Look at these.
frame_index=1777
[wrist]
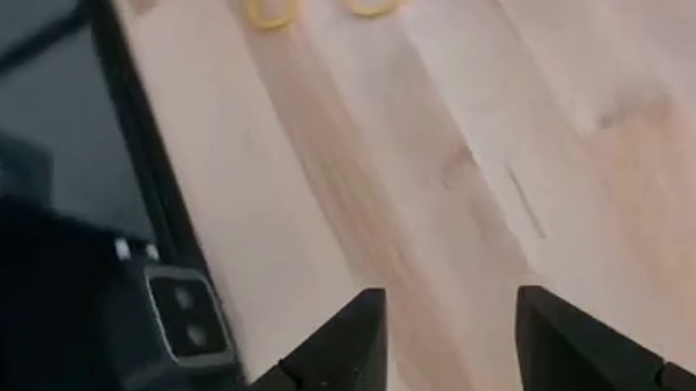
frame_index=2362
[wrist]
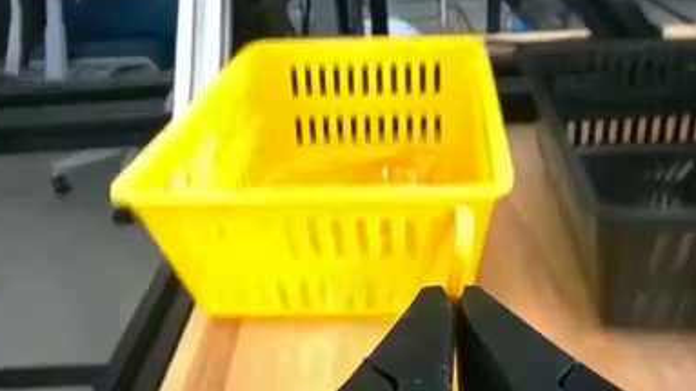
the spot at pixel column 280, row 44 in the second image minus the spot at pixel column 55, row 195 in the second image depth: -77.3in
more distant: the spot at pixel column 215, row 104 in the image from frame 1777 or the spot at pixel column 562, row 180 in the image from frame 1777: the spot at pixel column 215, row 104 in the image from frame 1777
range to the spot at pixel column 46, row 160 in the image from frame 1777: 14.0in
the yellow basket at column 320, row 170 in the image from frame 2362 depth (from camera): 11.6in
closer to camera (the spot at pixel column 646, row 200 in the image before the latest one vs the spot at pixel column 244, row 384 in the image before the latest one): the spot at pixel column 646, row 200 in the image before the latest one
